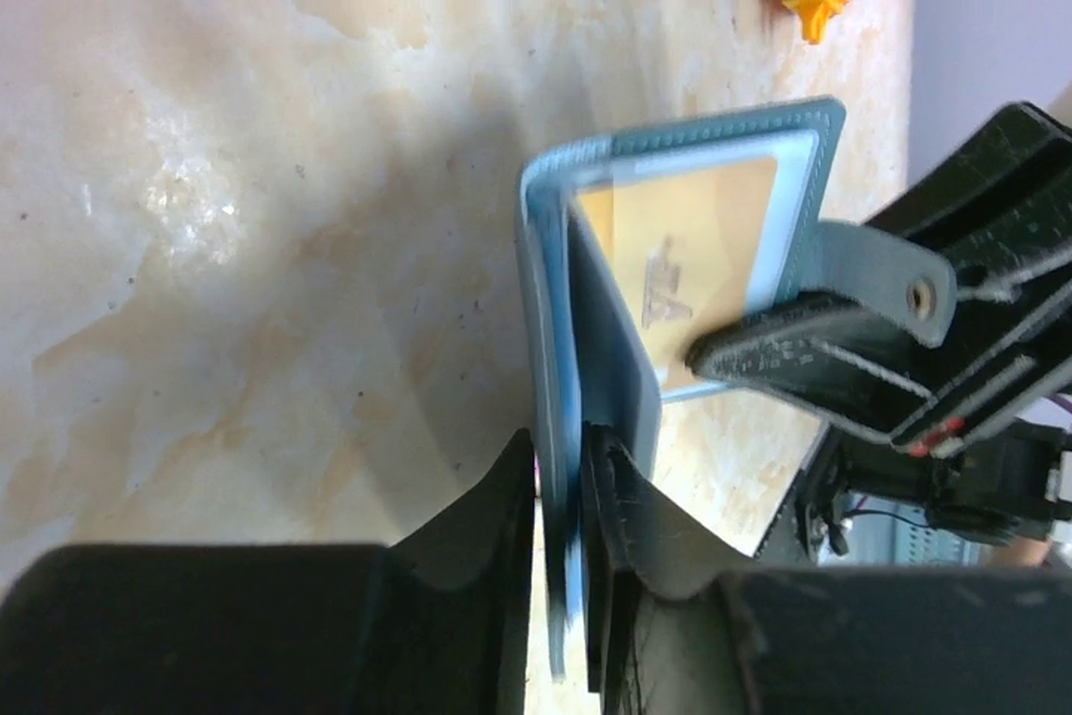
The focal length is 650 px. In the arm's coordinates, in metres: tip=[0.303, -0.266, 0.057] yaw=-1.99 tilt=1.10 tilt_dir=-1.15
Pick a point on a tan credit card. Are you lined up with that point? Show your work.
Tan credit card: at (675, 224)
Spot straight below the gripper: (439, 414)
Gap right in the image: about 0.032 m
Gap up in the image: about 0.050 m
Image right, in the arm's axes = (cos(yaw), sin(yaw)) = (cos(-1.99), sin(-1.99)) = (-0.407, -0.913)
Image up, in the arm's axes = (-sin(yaw), cos(yaw)) = (0.913, -0.407)
Move = gap right * image right + gap up * image up = 0.032 * (-0.407, -0.913) + 0.050 * (0.913, -0.407) = (0.033, -0.050) m
Target = tip + move = (0.303, -0.266) + (0.033, -0.050) = (0.336, -0.316) m
Distance to move = sqrt(0.033^2 + (-0.050)^2) = 0.060 m
Lined up (within 0.02 m)? 0.060 >= 0.02, so no
